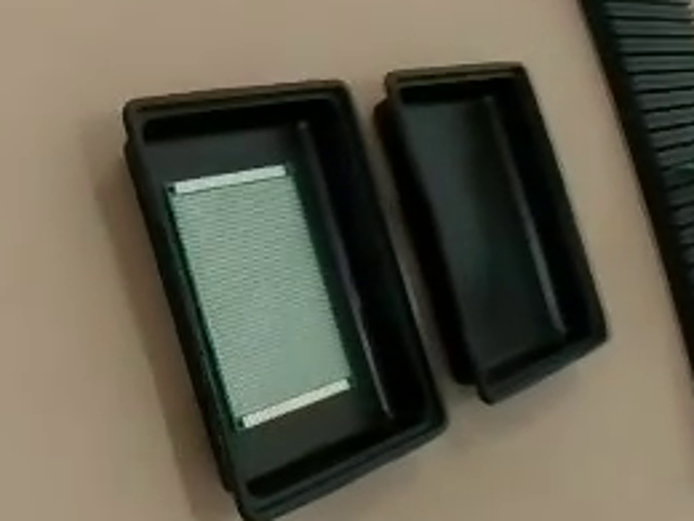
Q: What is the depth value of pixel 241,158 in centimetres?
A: 47.2 centimetres
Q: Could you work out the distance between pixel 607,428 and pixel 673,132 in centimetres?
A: 26.3 centimetres
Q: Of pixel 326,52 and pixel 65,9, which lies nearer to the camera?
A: pixel 65,9
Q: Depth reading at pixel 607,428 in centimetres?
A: 63.4 centimetres
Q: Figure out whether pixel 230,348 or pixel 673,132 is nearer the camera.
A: pixel 230,348
